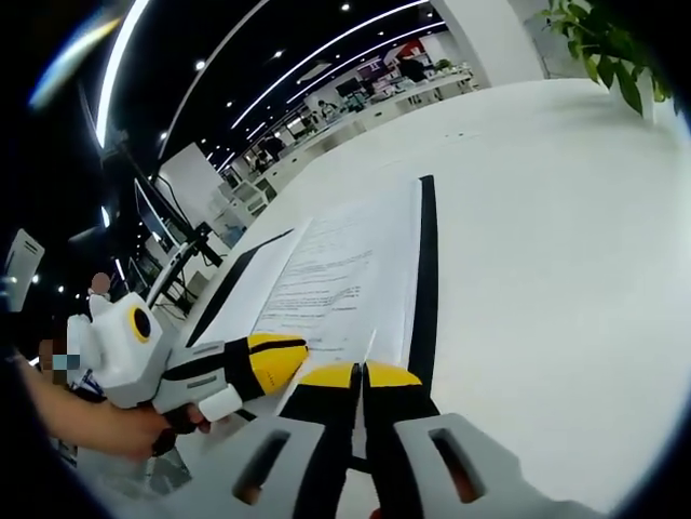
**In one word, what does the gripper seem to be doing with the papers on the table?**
Gripping

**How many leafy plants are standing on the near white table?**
There is one leafy plant on the near table.

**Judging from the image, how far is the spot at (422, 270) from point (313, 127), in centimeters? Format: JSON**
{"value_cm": 628.5}

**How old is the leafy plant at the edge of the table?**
Can't tell from the photo

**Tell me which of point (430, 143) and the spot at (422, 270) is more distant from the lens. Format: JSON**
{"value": "point (430, 143)"}

